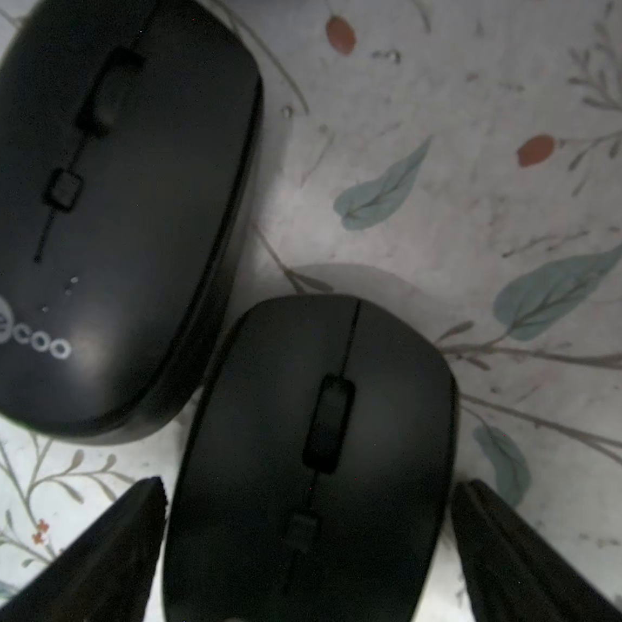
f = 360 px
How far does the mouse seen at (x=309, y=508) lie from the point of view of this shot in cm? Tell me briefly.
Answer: 7 centimetres or so.
